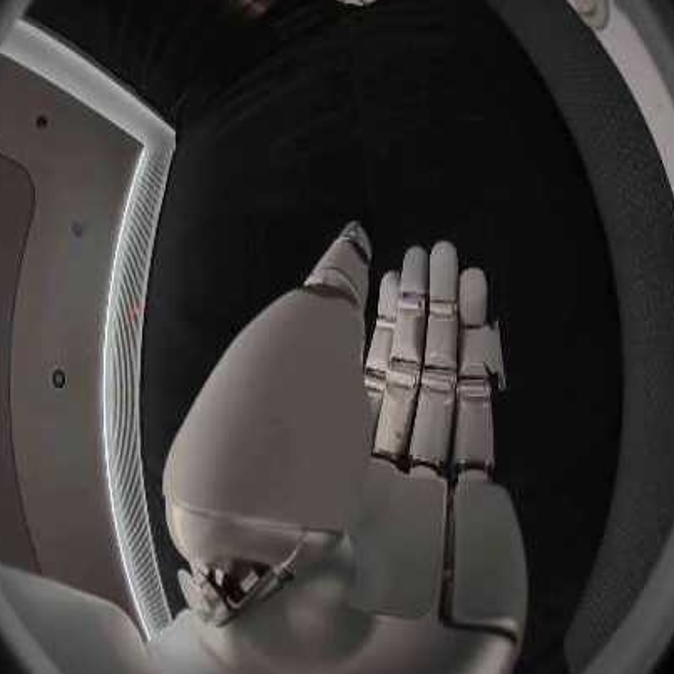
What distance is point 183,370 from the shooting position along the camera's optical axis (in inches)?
30.42

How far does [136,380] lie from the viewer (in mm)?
821

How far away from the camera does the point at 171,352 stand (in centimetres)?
81.0

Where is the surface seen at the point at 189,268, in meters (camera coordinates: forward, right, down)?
(0.840, -0.636, -0.233)

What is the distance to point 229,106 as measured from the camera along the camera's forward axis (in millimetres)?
937

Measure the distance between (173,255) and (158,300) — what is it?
0.639 ft

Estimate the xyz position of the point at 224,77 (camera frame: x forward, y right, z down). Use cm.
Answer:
(94.2, -69.1, -129.6)

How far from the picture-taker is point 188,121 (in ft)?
3.637

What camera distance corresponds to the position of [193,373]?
0.754 m

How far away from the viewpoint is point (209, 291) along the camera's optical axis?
77.7 cm

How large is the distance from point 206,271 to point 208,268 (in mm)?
13

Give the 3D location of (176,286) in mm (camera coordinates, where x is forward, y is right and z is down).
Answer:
(856, -720, -174)

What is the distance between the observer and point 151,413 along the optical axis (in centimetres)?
80.7

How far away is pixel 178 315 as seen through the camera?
0.826 m

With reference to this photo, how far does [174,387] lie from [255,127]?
3.224ft
